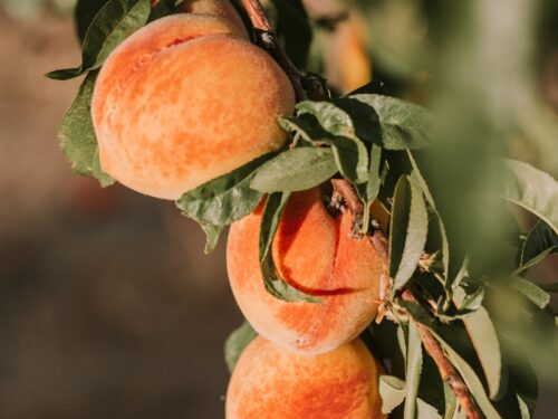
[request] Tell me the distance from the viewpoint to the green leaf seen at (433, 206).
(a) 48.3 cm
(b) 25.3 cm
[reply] a
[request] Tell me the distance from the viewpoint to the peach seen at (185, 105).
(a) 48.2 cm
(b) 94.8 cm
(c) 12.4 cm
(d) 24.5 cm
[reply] a
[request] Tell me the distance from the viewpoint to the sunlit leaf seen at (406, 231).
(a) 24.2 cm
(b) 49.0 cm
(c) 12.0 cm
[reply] b
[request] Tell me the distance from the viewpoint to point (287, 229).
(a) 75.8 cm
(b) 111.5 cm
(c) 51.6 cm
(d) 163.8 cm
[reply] c
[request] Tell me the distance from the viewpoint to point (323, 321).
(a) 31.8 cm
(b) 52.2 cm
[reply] b
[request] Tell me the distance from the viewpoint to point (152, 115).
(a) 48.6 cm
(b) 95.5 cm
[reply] a
